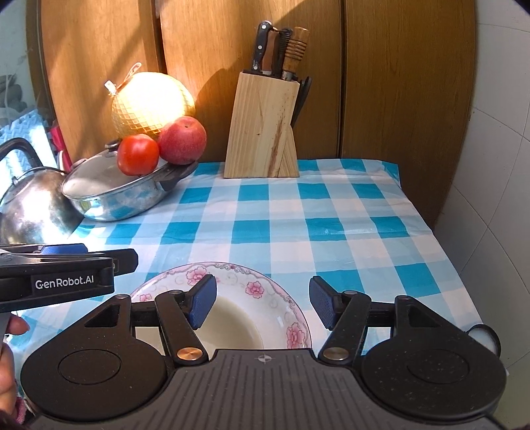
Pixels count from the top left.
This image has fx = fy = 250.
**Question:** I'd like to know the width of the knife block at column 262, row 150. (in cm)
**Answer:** Close to 11.2 cm.

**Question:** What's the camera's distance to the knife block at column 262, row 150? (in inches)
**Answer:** Depth: 18.3 in.

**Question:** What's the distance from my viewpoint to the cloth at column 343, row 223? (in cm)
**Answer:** Somewhere near 37.5 cm.

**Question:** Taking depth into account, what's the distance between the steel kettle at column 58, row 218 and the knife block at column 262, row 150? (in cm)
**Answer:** About 44.2 cm apart.

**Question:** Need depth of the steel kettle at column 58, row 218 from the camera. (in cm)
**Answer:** 36.9 cm, roughly.

